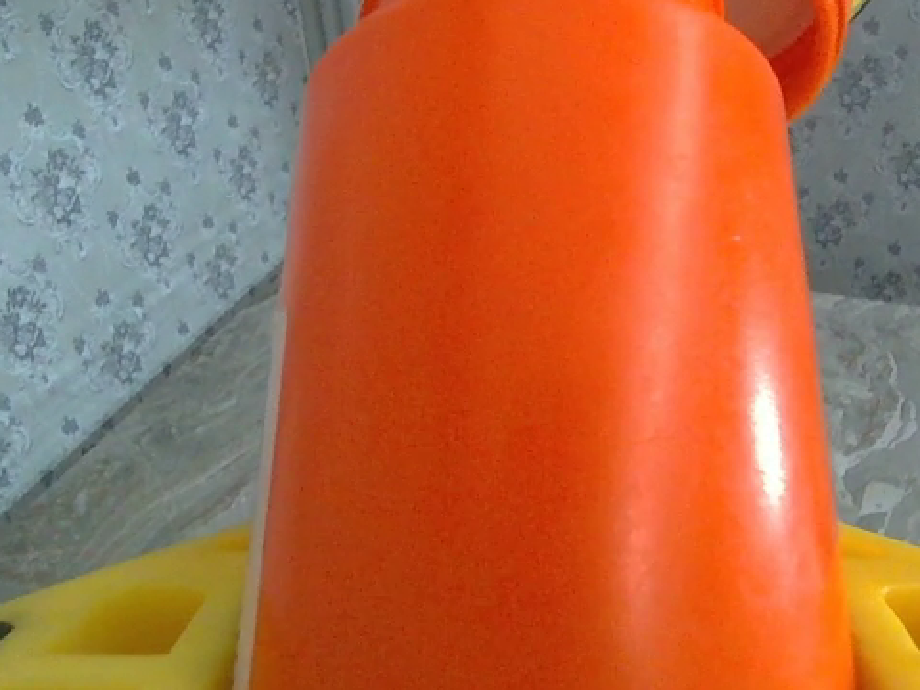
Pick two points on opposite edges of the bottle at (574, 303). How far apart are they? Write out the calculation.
Real span ~ 4.6 cm
Edge pixels: (282, 303), (809, 303)
Span in the image = 809 - 282 = 527 px
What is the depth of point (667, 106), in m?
0.061
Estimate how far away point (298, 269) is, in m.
0.063
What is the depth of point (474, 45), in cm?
6.0
